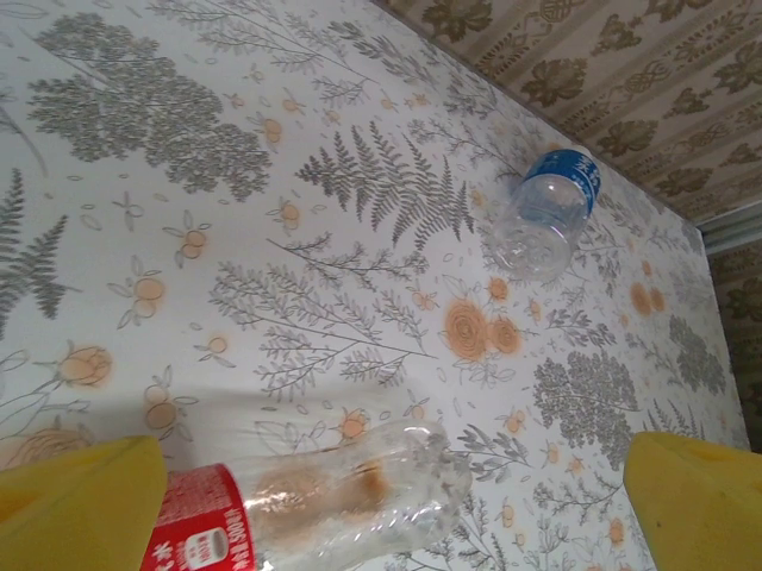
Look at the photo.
Given a maximum fingertip travel of 0.2 metres, is the bottle at column 538, row 228 within reach of the gripper? True or false?
False
left or right: which way must the blue label at column 567, row 163 shift to be centred horizontally in the frame?
Left
Would moving the gripper ahead by 0.5 metres carry its fingertips past the blue label at column 567, row 163? True or false?
True
